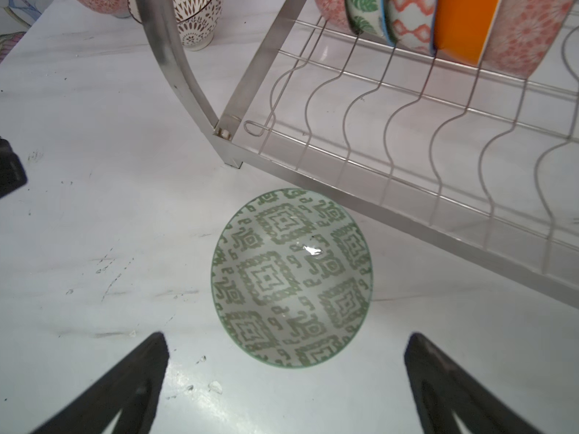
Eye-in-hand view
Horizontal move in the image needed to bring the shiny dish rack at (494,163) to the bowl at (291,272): left.
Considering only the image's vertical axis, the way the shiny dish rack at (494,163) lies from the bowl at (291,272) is up.
